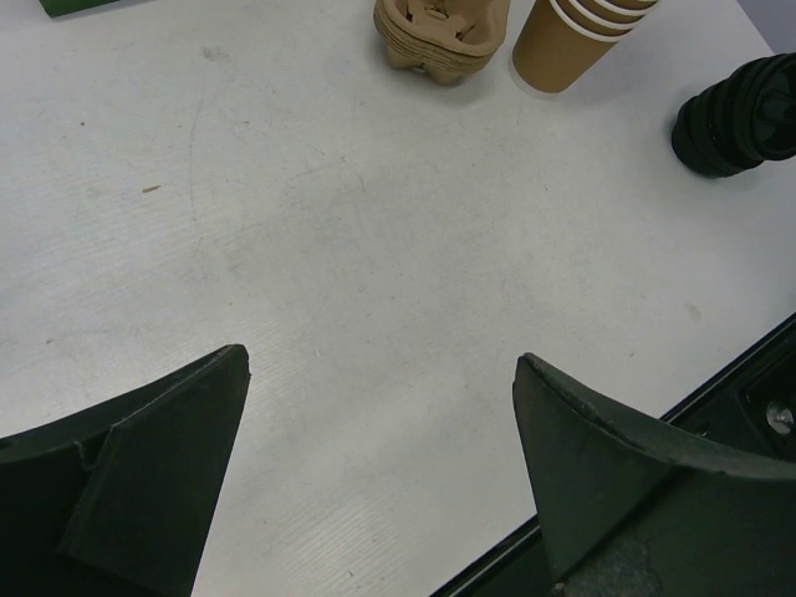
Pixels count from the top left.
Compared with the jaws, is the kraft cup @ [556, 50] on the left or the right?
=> Right
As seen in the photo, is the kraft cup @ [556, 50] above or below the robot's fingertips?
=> Above
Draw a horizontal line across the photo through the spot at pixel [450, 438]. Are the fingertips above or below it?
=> Above
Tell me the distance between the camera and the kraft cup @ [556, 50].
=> Approximately 420 mm
